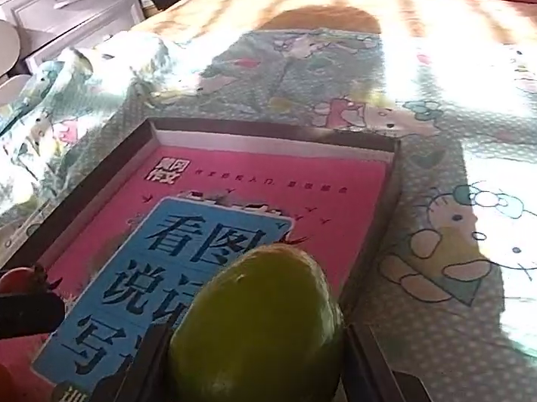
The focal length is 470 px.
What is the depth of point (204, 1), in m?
0.811
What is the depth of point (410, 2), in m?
0.604
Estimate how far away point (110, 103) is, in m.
0.509
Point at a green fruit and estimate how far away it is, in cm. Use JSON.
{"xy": [256, 349], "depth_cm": 9.2}
